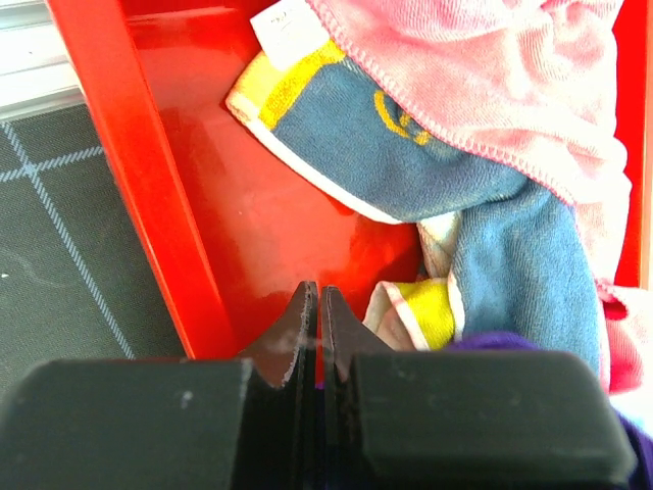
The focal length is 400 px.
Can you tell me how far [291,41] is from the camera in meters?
0.170

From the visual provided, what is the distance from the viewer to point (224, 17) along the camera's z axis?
16.8 centimetres

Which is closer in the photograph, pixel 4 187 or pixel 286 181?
pixel 4 187

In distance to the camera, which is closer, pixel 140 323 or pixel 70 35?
pixel 70 35

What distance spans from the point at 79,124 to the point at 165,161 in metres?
0.079

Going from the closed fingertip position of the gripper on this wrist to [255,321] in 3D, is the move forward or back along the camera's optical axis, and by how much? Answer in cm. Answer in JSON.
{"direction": "forward", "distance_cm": 5.2}

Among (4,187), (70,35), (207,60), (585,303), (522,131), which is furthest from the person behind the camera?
(585,303)

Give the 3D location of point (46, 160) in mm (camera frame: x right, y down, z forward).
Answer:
(-105, -32, 148)

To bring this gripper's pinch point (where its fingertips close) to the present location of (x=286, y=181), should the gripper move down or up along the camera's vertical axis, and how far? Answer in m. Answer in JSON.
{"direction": "up", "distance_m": 0.051}

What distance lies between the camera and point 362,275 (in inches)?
9.07

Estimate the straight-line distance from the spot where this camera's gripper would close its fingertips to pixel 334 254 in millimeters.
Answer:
71

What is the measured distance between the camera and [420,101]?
0.604 feet

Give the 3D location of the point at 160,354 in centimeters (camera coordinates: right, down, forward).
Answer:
(-7.6, 4.9, 18.2)

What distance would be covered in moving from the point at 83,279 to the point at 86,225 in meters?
0.022

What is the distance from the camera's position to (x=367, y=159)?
0.204 meters

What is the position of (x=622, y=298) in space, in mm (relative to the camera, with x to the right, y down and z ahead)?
(187, 32, 251)

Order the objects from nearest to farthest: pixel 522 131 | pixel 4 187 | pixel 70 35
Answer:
pixel 70 35 → pixel 4 187 → pixel 522 131

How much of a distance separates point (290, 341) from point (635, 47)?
0.869 feet

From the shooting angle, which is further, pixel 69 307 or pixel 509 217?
pixel 509 217

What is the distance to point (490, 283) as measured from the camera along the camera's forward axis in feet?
0.693

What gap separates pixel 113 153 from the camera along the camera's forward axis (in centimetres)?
9.4

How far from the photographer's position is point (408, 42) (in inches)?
6.96

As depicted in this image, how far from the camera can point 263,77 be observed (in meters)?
0.176

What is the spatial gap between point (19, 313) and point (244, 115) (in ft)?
0.389

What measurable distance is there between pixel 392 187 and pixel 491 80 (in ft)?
0.223

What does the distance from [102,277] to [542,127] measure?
21.5cm

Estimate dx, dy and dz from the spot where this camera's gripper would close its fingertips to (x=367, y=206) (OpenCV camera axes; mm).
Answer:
(24, -39, 56)
